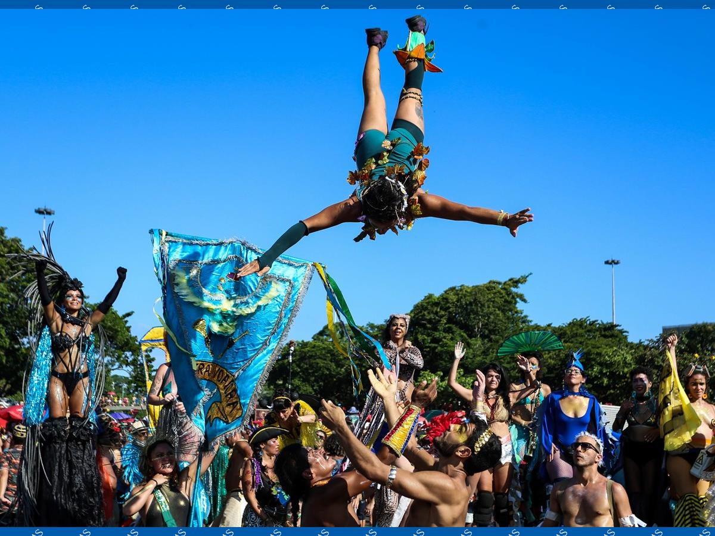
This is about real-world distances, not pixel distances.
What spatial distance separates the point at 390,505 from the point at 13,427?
415cm

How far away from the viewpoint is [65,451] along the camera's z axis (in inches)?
265

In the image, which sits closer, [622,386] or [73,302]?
[73,302]

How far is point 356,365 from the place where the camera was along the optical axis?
7.09 m

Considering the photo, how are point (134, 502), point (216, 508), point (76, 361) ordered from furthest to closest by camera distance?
point (216, 508)
point (76, 361)
point (134, 502)

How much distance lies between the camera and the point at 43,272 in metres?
6.62

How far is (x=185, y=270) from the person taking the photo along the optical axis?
758 centimetres

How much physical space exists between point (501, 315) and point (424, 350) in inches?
192

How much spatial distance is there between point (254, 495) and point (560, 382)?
1861cm

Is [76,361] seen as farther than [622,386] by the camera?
No

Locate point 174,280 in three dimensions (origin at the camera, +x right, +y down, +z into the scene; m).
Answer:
(-1.49, 0.10, 7.53)

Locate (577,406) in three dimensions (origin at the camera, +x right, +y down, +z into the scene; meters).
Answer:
(1.88, 1.18, 7.88)

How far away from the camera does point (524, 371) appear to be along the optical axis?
340 inches

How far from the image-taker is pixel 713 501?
6.71m

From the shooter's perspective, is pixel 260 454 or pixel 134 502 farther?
pixel 260 454

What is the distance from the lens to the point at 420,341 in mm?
29781

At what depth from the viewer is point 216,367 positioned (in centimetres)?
754

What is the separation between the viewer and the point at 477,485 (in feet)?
25.5

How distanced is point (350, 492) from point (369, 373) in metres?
0.62

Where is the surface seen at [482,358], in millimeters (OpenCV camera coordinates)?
(3761, 2725, 27719)

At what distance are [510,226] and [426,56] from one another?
51.9 inches

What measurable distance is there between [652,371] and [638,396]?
55 cm

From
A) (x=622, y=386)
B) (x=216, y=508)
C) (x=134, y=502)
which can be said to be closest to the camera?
(x=134, y=502)
